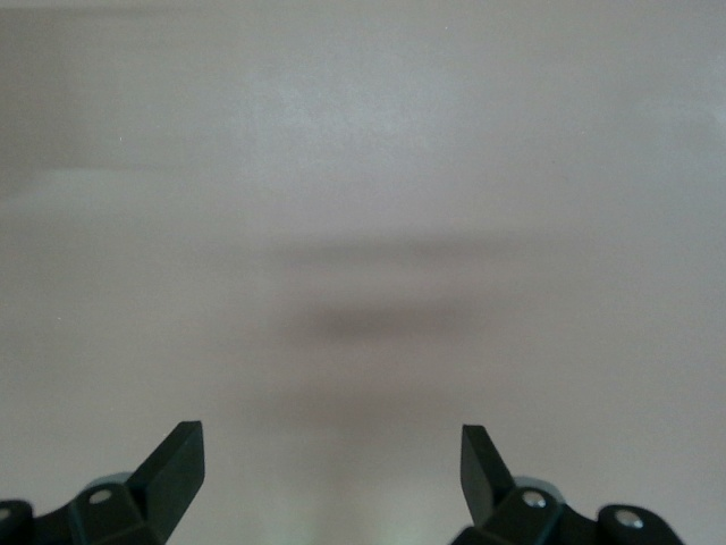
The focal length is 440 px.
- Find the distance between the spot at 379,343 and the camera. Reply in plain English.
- The spot at 379,343 sits 569 millimeters from the camera.
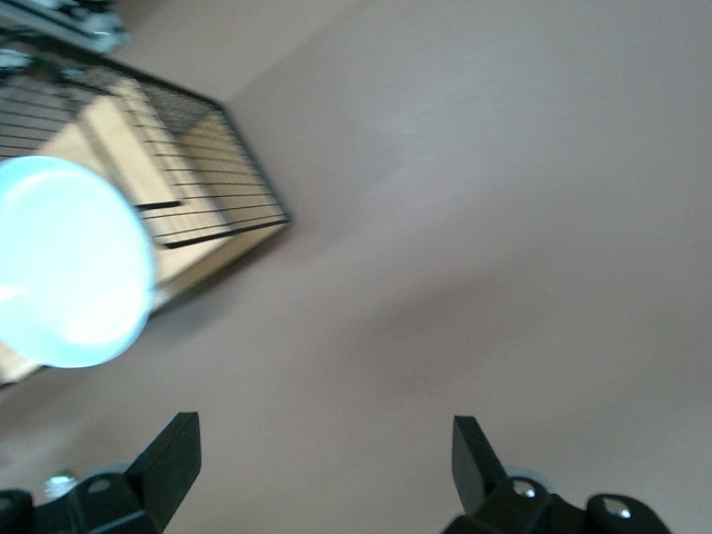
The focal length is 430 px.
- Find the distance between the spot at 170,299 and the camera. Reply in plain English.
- The spot at 170,299 sits 559 millimeters from the camera.
